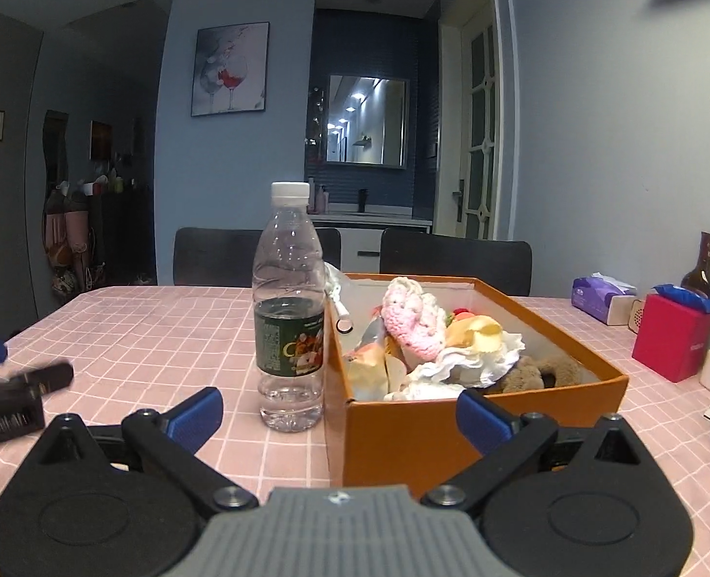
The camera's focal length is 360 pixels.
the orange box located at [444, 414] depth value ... 18.4 centimetres
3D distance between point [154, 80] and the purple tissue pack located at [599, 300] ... 465.4 centimetres
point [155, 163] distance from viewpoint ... 187.8 centimetres
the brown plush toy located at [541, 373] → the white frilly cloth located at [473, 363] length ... 6.9 centimetres
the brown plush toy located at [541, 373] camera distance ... 30.0 centimetres
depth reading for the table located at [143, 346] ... 46.6 centimetres
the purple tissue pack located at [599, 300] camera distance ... 68.9 centimetres
